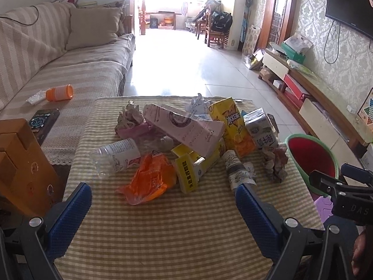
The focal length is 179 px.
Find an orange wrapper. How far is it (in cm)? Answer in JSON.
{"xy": [147, 182], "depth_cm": 28.3}
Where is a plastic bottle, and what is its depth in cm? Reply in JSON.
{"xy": [115, 156], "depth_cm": 30.3}
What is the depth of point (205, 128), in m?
0.317
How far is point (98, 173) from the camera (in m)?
0.335
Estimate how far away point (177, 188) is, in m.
0.323
